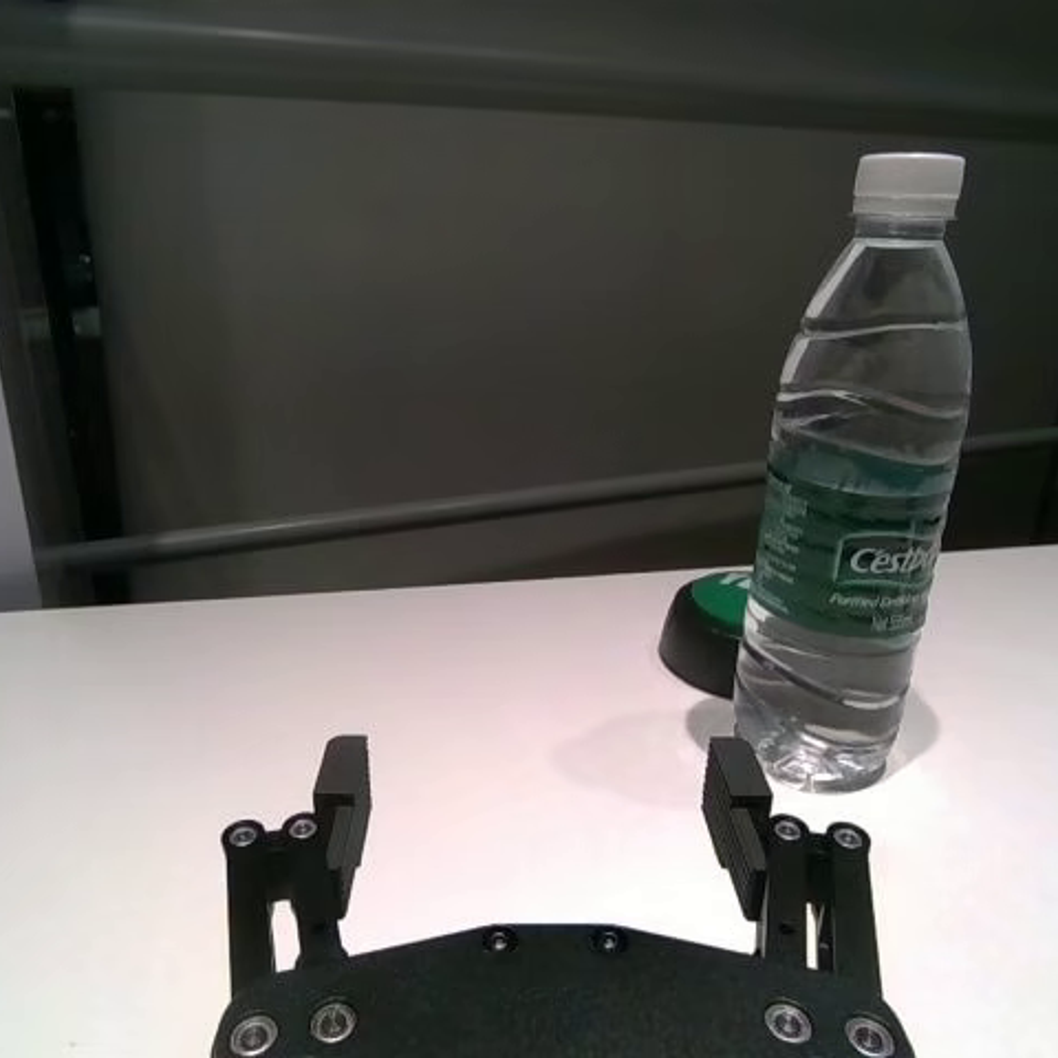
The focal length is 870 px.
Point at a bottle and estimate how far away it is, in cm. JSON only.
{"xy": [876, 380], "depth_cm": 26.7}
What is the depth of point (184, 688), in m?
0.382
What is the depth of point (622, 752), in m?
0.341
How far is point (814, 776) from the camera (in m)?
0.313
